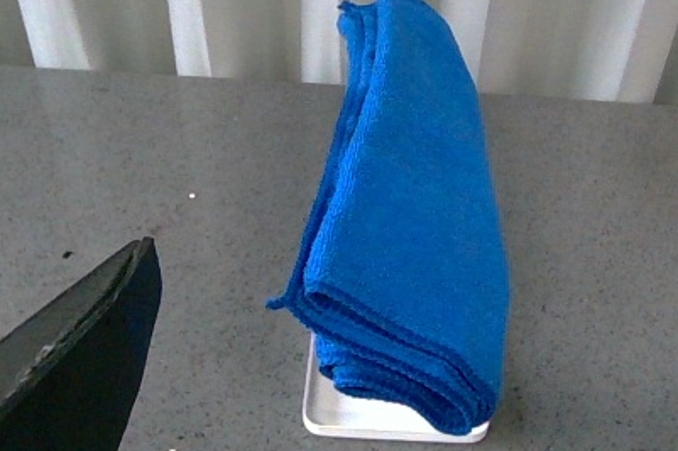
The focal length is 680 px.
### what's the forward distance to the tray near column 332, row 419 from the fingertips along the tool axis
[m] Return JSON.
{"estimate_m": 0.171}

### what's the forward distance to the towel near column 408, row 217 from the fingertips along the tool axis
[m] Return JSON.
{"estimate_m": 0.179}

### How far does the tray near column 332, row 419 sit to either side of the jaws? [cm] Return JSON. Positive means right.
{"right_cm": -2.7}

